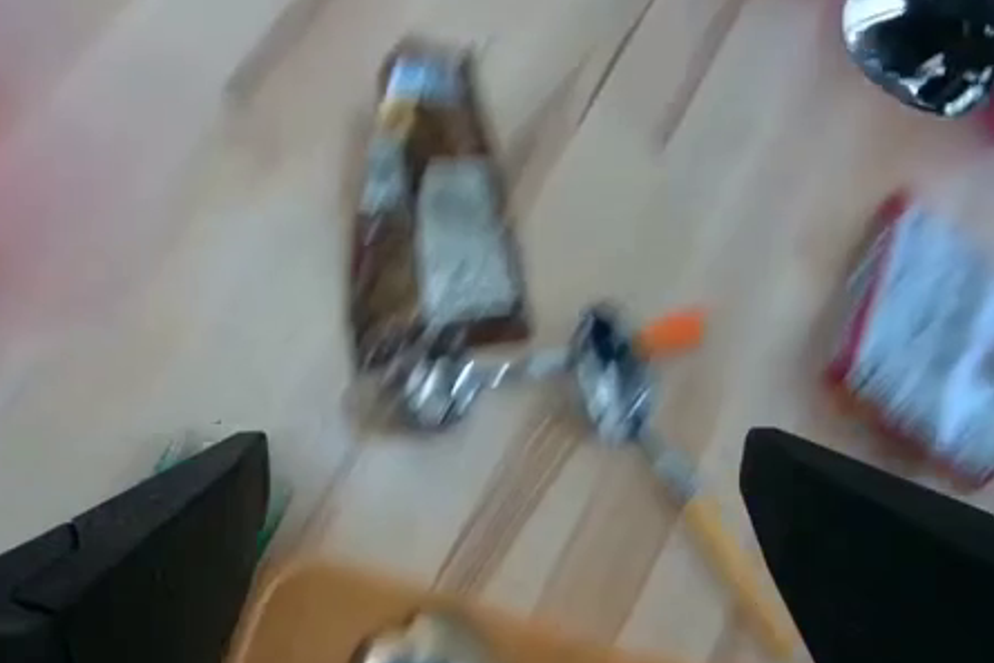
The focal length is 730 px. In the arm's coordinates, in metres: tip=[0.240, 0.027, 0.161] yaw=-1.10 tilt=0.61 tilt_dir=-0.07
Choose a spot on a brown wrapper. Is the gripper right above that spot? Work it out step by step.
Brown wrapper: pixel (432, 239)
Spot straight below the gripper: (312, 456)
Error right in the picture ≈ 0.044 m
Error up in the picture ≈ 0.086 m
Picture right, in the arm's axes = (cos(yaw), sin(yaw)) = (cos(-1.10), sin(-1.10)) = (0.454, -0.891)
Picture up, in the arm's axes = (-sin(yaw), cos(yaw)) = (0.891, 0.454)
Move = error right × picture right + error up × picture up = 0.044 × (0.454, -0.891) + 0.086 × (0.891, 0.454) = (0.097, 0.000) m
Target = tip + move = (0.240, 0.027) + (0.097, 0.000) = (0.337, 0.027) m
Length of the move = √(0.097² + 0.000²) = 0.097 m
Lined up (within 0.02 m)? 0.097 ≥ 0.02, so no
